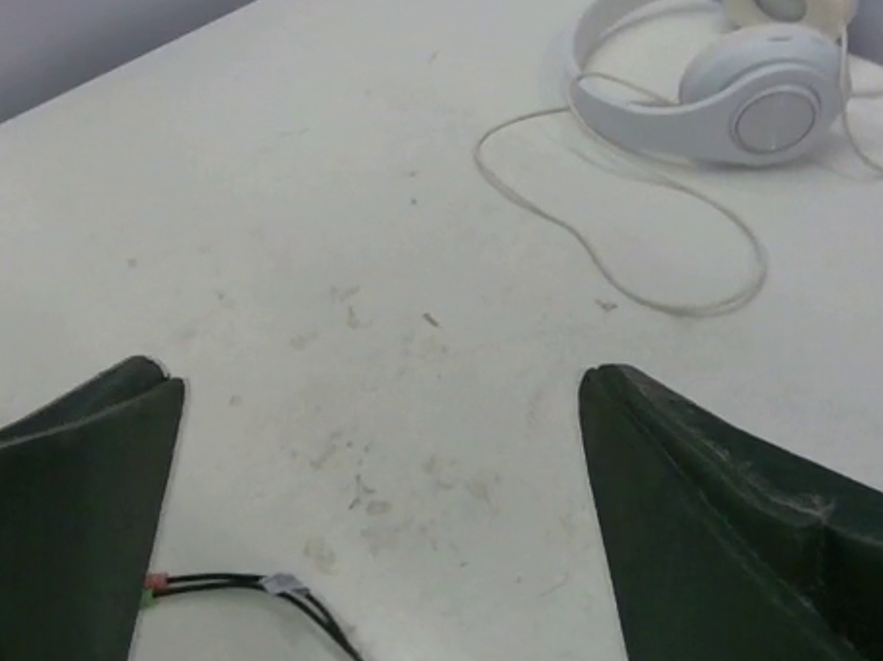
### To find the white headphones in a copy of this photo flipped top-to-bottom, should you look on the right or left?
Right.

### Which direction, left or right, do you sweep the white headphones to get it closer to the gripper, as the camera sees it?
Left.

